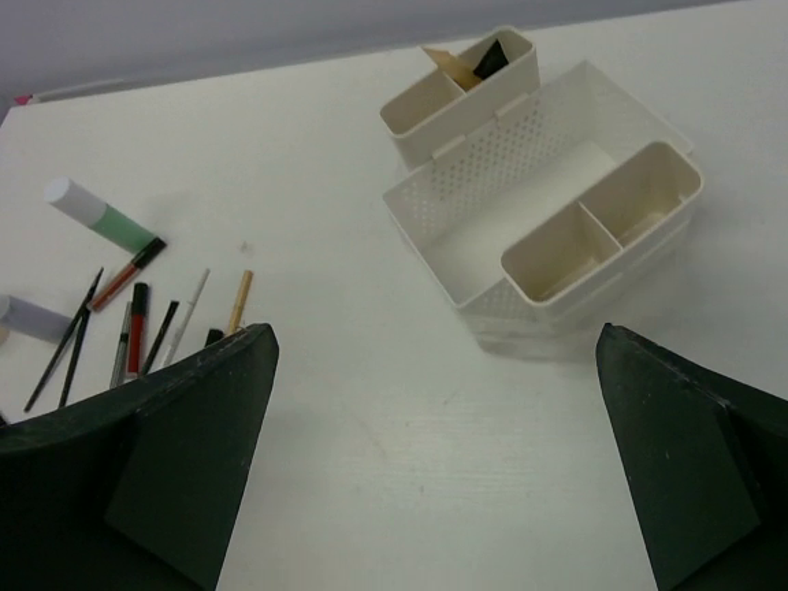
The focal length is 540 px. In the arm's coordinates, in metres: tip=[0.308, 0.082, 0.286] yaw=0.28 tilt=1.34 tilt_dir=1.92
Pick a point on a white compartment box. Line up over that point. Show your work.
White compartment box: at (432, 112)
Spot straight below the gripper: (540, 462)
Gap right in the picture ≈ -0.053 m
Gap up in the picture ≈ 0.251 m
Picture right, in the arm's axes = (cos(yaw), sin(yaw)) = (cos(0.28), sin(0.28)) = (0.961, 0.276)
Picture up, in the arm's axes = (-sin(yaw), cos(yaw)) = (-0.276, 0.961)
Move = gap right * picture right + gap up * picture up = -0.053 * (0.961, 0.276) + 0.251 * (-0.276, 0.961) = (-0.120, 0.227) m
Target = tip + move = (0.308, 0.082) + (-0.120, 0.227) = (0.188, 0.309) m
Length of the move = sqrt((-0.120)^2 + 0.227^2) = 0.257 m
Lined up already (within 0.02 m)? 0.257 >= 0.02, so no
